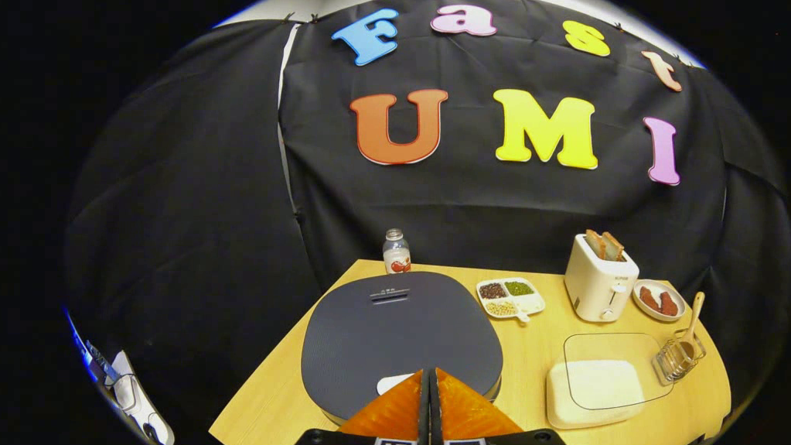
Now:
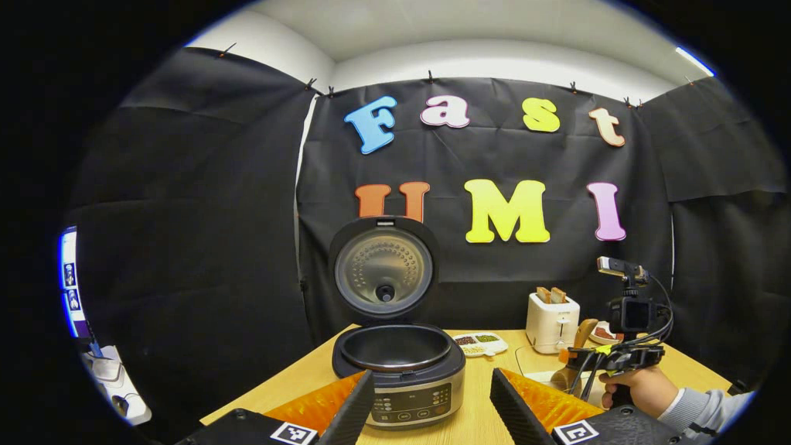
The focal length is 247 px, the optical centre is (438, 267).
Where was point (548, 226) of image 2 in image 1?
[596, 152]
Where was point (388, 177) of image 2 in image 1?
[392, 87]
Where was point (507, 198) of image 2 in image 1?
[548, 113]
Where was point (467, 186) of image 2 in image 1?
[497, 95]
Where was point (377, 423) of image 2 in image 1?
hidden
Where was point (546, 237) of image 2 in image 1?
[593, 163]
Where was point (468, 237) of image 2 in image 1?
[499, 153]
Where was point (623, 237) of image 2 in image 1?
[677, 183]
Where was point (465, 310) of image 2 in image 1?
[492, 242]
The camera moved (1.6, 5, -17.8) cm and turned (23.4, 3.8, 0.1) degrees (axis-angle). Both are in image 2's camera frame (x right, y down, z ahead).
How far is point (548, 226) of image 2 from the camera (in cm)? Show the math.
Same point in image 1: (596, 152)
Lens distortion: too large to triangulate
Depth by eye ≈ 87.9 cm
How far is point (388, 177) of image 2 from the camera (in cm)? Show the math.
Same point in image 1: (392, 87)
Lens distortion: too large to triangulate
Depth by eye ≈ 94.2 cm
